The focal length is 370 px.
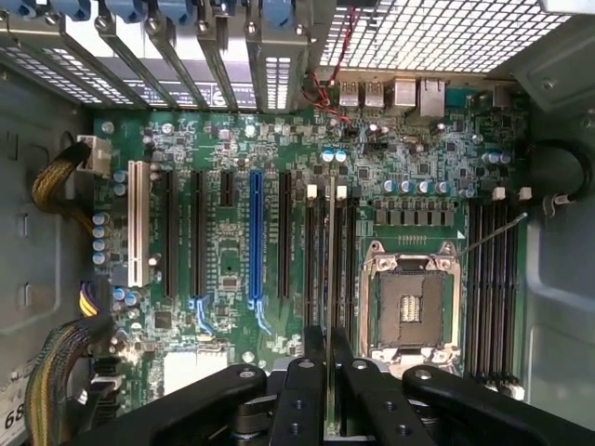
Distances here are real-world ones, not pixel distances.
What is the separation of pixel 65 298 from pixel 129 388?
0.081m

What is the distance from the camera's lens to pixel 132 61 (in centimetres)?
18.0

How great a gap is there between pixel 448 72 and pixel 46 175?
0.244 metres

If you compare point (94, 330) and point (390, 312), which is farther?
point (390, 312)

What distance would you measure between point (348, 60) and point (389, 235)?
12.5 cm

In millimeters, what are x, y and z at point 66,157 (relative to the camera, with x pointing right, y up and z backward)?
(-125, 38, -196)

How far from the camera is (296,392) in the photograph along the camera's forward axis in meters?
0.091

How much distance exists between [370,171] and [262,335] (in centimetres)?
14.5

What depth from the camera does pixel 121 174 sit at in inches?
9.92

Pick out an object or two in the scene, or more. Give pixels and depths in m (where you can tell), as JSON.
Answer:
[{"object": "socket", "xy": [408, 310], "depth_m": 0.274}, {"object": "ram", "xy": [327, 268]}]

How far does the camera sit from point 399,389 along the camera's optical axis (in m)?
0.093

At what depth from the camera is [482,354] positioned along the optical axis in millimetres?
276

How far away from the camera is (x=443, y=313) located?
278 millimetres

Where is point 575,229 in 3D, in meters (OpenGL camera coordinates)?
(0.185, -0.001, -0.241)

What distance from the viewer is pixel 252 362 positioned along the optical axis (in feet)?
0.884

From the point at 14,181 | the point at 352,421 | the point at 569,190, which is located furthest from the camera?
the point at 569,190

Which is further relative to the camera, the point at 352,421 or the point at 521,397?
the point at 521,397

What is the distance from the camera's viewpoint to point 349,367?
0.110 metres
